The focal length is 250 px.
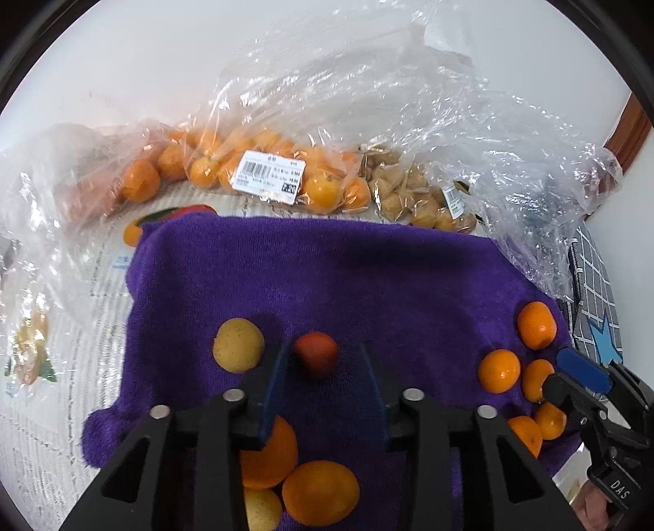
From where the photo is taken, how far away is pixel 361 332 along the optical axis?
6.03 inches

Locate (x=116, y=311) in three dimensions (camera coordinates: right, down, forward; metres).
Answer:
(-0.141, 0.019, 0.127)

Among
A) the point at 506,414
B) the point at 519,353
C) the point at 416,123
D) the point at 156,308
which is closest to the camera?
the point at 156,308

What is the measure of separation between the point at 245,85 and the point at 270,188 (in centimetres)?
11.3

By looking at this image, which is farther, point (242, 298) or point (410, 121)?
point (410, 121)

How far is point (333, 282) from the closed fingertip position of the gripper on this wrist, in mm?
51

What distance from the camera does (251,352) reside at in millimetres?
115

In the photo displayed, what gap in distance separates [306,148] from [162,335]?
18.2 cm

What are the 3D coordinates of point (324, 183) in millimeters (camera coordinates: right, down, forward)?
(1, -80, 190)

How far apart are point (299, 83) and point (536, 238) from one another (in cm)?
28.6

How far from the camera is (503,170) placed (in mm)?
186

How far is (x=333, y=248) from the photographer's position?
0.525 ft

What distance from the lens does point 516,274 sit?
184 millimetres

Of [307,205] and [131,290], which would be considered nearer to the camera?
[131,290]

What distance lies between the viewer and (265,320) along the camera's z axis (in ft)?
0.475

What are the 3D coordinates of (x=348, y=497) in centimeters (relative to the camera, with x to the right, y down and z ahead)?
(1.1, 9.2, 7.8)

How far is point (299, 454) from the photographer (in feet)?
0.351

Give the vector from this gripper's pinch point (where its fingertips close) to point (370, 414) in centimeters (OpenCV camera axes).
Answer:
(2.7, 3.9, -0.5)

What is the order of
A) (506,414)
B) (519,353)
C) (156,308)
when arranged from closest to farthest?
1. (156,308)
2. (506,414)
3. (519,353)

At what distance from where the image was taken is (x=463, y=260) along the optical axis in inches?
7.30

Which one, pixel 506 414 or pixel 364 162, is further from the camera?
pixel 364 162

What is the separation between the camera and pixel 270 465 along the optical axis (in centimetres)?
8.2

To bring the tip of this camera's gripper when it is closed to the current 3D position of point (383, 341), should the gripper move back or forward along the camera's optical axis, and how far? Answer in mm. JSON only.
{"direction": "forward", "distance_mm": 22}

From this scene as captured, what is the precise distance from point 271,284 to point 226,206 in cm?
9.3

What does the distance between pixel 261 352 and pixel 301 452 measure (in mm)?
57

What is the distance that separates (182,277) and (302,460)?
0.397 feet

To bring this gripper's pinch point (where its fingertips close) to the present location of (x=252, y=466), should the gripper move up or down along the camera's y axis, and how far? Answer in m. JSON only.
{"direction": "down", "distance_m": 0.040}
